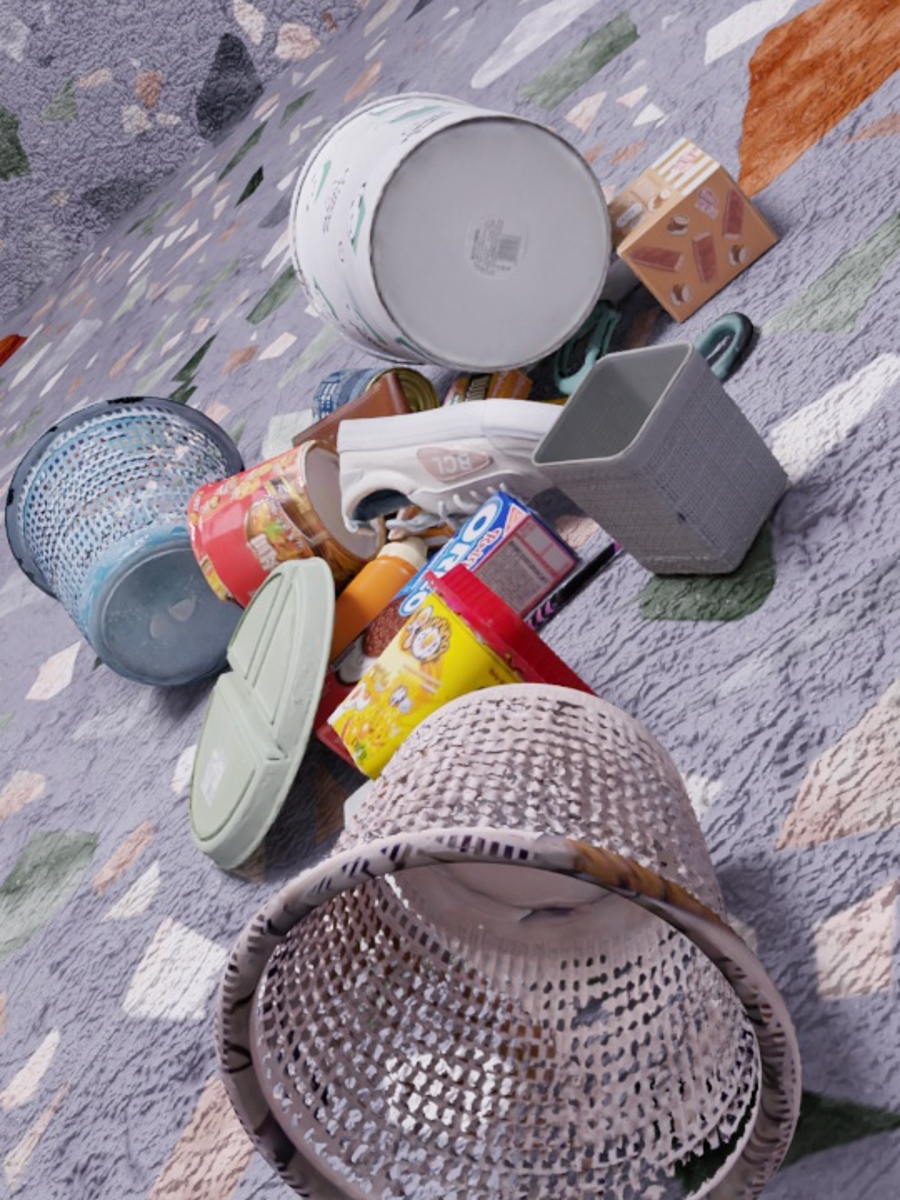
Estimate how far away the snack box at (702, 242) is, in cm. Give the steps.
Edge pixels: (640, 173), (732, 280)
Physical size ≈ 10.6 cm
Size in the image = √((732 − 640)² + (280 − 173)²) = 141 px
Focal length ≈ 1530 px
Distance from the camera = focal length × physical size / size in the image = 1530 × 10.6 / 141 = 115.0 cm
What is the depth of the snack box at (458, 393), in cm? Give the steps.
Edge pixels: (485, 372), (393, 540)
Physical size ≈ 14.9 cm
Size in the image = √((485 − 393)² + (540 − 372)²) = 192 px
Distance from the camera = focal length × physical size / size in the image = 1530 × 14.9 / 192 = 118.7 cm
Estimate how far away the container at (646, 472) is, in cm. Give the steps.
Edge pixels: (583, 380), (757, 538)
Physical size ≈ 13.9 cm
Size in the image = √((757 − 583)² + (538 − 380)²) = 235 px
Distance from the camera = focal length × physical size / size in the image = 1530 × 13.9 / 235 = 90.5 cm
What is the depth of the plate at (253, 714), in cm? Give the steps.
Edge pixels: (310, 558), (217, 867)
Physical size ≈ 22.8 cm
Size in the image = √((310 − 217)² + (867 − 558)²) = 323 px
Distance from the camera = focal length × physical size / size in the image = 1530 × 22.8 / 323 = 108.0 cm
